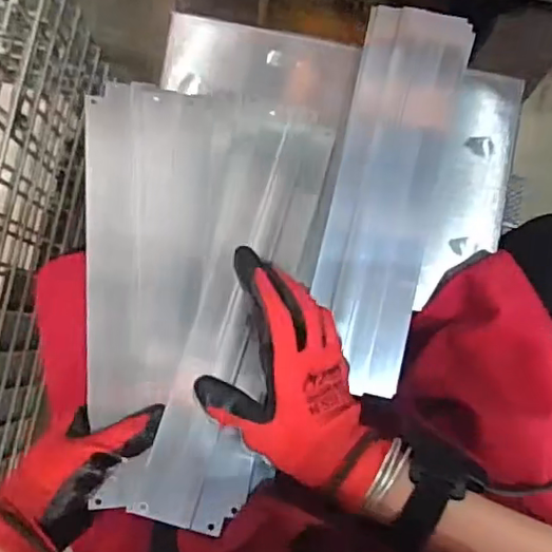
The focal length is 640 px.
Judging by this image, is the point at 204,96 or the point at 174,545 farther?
the point at 204,96

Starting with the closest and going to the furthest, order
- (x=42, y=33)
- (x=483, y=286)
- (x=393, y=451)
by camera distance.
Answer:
(x=393, y=451) < (x=483, y=286) < (x=42, y=33)

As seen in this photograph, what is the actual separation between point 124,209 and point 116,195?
0.042ft

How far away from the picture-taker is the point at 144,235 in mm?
506

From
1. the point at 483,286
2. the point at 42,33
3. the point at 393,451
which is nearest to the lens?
the point at 393,451

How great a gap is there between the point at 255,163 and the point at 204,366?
0.550 ft

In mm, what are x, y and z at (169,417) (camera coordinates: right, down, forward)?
(-75, 100, 443)

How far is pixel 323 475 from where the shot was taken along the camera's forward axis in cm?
39.1

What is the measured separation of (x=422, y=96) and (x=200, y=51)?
0.627 ft

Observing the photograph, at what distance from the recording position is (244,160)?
1.678ft

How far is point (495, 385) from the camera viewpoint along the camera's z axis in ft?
1.641

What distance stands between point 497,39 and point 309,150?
324 mm

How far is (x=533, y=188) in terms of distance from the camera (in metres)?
1.176

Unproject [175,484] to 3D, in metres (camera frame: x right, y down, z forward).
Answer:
(-0.068, 0.142, 0.426)

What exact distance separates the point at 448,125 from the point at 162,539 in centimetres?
40.2

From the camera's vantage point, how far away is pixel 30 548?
0.401 metres

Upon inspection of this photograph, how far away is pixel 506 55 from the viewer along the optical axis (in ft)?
2.326

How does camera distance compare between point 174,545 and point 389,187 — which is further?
point 389,187

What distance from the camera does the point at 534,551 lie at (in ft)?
1.251

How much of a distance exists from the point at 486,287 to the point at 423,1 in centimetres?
64.2

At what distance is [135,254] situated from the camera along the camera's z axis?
0.502m

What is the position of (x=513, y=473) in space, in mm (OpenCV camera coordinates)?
(187, 155, 488)

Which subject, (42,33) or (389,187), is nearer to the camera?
(389,187)
